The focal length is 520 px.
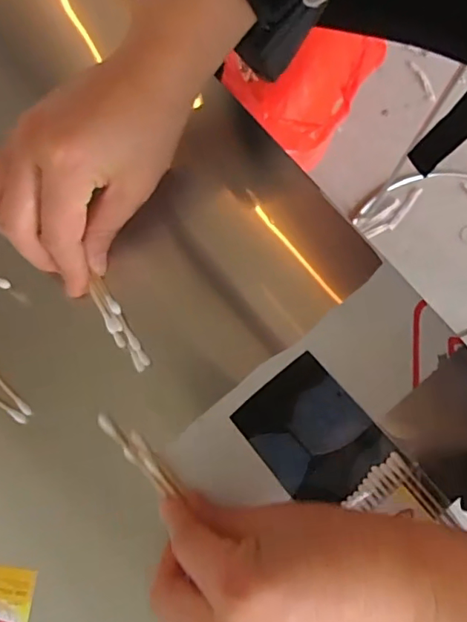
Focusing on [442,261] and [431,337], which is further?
[442,261]

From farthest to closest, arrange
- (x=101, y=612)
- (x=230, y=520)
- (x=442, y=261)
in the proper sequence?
(x=442, y=261), (x=101, y=612), (x=230, y=520)

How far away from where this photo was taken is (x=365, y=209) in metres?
0.814

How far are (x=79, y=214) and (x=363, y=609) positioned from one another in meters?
0.217

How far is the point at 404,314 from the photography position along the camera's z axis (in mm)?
309

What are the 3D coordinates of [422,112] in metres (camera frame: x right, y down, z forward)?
(0.311, -0.325, 0.859)

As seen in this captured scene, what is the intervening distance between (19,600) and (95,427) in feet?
1.246

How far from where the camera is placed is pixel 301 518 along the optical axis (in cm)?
23.3

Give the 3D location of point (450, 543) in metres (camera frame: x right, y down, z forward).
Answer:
(0.090, 0.096, 0.210)

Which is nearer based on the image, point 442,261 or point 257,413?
point 257,413

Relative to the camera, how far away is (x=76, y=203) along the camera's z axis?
0.838ft

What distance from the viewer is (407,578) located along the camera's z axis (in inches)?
7.89

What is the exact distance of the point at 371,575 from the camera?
203 millimetres

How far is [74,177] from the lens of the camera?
0.246 metres

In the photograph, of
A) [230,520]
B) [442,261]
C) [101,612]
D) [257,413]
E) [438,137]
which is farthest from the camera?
[442,261]

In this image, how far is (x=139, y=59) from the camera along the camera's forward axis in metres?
0.261

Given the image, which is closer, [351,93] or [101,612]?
[101,612]

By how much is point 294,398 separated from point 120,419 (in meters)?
0.412

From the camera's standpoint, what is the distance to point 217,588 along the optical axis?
19.7 cm

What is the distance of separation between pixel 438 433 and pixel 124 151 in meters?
0.234

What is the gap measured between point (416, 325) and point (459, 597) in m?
0.153

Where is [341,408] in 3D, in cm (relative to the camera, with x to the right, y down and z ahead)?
(6.2, 5.6, 29.3)

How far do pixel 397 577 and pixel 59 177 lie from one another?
227 mm
